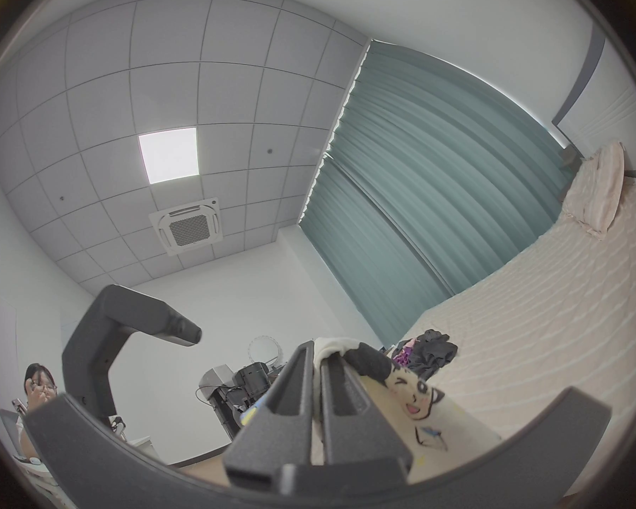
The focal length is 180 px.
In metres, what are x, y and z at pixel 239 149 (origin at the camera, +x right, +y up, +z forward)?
(-0.895, 1.207, 1.808)

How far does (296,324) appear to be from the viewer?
2979 mm

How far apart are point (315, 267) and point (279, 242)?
961mm

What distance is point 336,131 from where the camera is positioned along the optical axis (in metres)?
2.275

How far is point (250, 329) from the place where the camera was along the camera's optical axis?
2.701 m

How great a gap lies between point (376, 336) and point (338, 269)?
1346 millimetres

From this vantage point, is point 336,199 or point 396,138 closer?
point 396,138

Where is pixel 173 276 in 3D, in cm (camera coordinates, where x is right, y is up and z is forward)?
(-255.4, -40.2, 267.9)

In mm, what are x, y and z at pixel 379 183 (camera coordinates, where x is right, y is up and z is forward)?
(745, 844, 2059)

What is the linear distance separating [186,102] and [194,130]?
0.293 metres

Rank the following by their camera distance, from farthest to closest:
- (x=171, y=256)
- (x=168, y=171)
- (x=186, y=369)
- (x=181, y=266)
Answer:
(x=181, y=266), (x=171, y=256), (x=186, y=369), (x=168, y=171)

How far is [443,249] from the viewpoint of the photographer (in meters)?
1.696

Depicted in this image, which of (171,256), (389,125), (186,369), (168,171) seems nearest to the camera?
(168,171)

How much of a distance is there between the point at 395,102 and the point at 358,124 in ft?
1.839

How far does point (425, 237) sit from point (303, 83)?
7.069 ft

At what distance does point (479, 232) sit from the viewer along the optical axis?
135.7cm

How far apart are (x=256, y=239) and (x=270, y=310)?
1.358 m

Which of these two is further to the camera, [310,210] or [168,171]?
[310,210]

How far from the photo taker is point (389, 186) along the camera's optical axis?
197.6cm

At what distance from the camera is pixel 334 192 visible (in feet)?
8.856

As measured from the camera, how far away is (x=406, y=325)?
2.371m

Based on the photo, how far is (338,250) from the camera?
9.949ft

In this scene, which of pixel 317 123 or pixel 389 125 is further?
pixel 317 123
